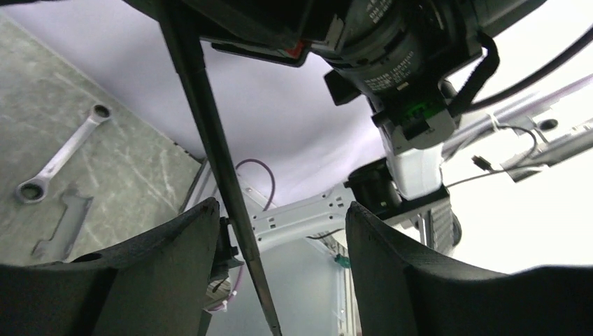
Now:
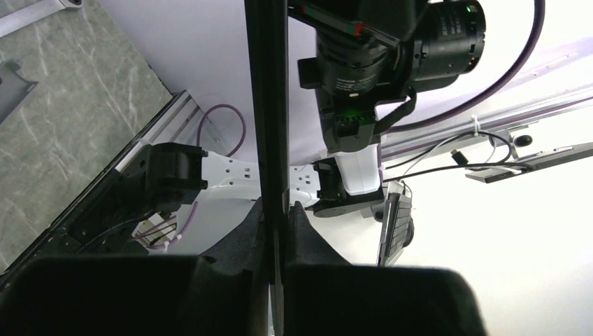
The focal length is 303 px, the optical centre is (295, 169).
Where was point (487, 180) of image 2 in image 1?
[515, 180]
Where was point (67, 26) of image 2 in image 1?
[104, 137]
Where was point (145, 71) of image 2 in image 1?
[172, 150]
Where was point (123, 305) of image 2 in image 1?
on the gripper
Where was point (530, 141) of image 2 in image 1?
[555, 124]
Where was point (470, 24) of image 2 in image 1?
moved
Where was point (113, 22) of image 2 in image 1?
[138, 117]
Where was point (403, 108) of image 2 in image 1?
moved
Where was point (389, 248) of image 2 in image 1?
hidden
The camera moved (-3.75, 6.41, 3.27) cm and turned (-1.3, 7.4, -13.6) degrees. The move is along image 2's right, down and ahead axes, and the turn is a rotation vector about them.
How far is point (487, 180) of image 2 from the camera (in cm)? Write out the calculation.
Match in image 1: (515, 180)
Lens distortion: small
Without the rotation = (515, 180) rotated by (1.3, -7.4, 13.6) degrees = (453, 216)
Shift in y = 216 − 180 = 36 px
Pixels from centre = 216 − 169 = 47 px
Depth = (focal length × move down − pixels from centre × move ahead) ÷ shift = (303 × 6.41 − 47 × 3.27) ÷ 36 = (1942.23 − 153.69) ÷ 36 = 1788.54 ÷ 36 = 49.7 cm
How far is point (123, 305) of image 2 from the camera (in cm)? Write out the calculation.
Match in image 1: it moves with the camera, so can't triangulate
Estimated depth ≈ 3.1 cm
